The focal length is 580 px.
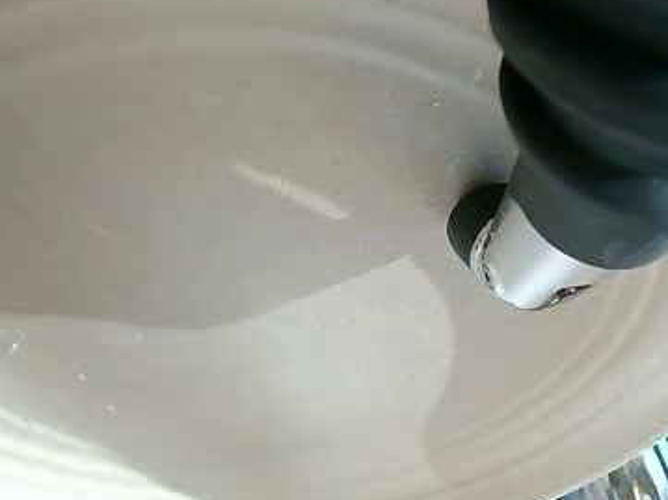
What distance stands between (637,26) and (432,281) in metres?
0.086

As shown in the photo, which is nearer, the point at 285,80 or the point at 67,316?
the point at 285,80

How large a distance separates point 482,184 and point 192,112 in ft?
0.179

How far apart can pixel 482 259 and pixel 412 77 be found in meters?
0.037

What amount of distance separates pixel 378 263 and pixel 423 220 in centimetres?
1.6

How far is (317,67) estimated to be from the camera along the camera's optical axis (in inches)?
3.76

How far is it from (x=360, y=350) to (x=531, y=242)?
2.72 inches

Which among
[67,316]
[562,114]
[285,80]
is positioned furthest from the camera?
[67,316]

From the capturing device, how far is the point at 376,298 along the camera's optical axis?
5.44 inches

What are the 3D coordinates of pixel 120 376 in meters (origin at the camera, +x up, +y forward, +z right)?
(-0.032, 0.153, -0.053)

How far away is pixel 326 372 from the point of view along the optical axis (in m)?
0.157

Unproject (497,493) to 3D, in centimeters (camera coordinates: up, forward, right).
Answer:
(-8.5, 19.4, 5.7)

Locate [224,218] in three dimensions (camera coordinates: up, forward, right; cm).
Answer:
(0.6, 12.1, -2.2)

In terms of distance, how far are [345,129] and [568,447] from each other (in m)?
0.132

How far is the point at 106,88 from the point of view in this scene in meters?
0.097

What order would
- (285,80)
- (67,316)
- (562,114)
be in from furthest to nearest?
1. (67,316)
2. (285,80)
3. (562,114)

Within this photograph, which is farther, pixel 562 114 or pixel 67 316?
pixel 67 316

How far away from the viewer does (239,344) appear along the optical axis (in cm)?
14.8

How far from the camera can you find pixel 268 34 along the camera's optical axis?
9.0 centimetres

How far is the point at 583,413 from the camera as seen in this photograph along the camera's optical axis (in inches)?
6.54

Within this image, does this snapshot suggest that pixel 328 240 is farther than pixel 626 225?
Yes

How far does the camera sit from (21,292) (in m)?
0.129

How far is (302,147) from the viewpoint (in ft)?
0.357
